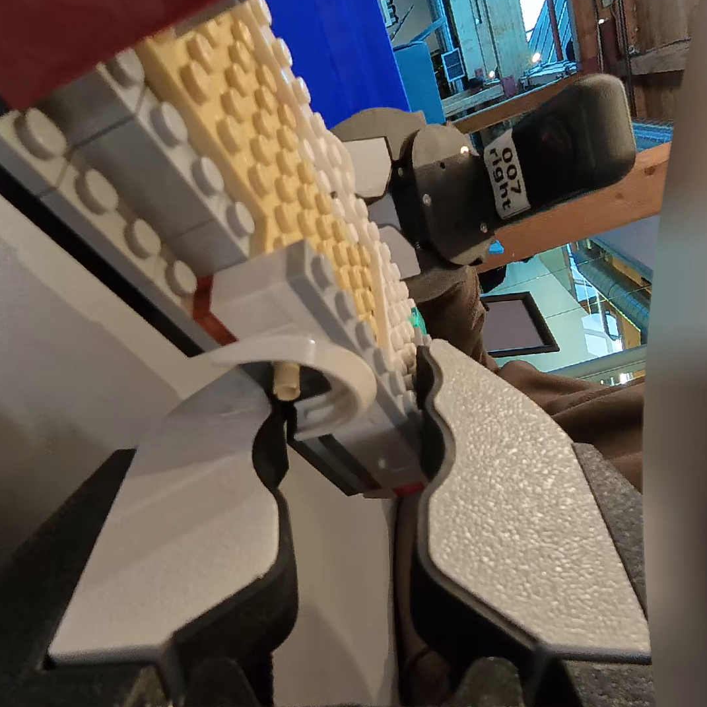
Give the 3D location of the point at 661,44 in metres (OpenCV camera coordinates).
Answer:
(2.823, -2.807, 5.089)

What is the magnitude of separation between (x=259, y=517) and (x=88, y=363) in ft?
0.280

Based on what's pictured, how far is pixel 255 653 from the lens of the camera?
72 mm

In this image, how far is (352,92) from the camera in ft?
1.521

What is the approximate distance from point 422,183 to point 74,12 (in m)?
0.234

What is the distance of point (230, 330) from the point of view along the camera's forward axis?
82mm

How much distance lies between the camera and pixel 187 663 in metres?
0.061

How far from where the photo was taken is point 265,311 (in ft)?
0.263

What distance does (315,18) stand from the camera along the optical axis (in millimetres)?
461

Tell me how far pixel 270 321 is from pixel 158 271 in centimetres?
1.7

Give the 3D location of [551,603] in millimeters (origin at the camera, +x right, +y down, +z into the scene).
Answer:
(25, 32, 65)

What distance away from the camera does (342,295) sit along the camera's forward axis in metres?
0.085

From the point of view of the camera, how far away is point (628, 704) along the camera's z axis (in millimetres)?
54

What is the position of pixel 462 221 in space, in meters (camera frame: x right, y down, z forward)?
(0.057, -0.068, 0.285)

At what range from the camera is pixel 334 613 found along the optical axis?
0.795 feet
